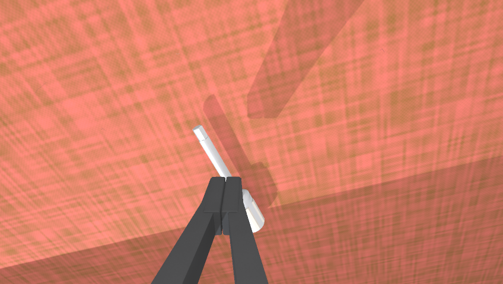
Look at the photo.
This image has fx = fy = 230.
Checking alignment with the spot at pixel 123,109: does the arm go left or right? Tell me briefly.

Left, no doubt.

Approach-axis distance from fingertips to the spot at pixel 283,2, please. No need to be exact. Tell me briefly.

0.03 metres or so.

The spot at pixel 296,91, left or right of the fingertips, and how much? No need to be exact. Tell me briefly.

It's 0.05 metres right.

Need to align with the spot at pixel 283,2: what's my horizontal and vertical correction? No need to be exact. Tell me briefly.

You'd go 0.04 metres right and 0.12 metres up.

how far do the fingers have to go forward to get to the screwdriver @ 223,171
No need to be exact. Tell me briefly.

0.02 metres forward.

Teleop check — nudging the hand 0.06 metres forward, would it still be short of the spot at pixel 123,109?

No

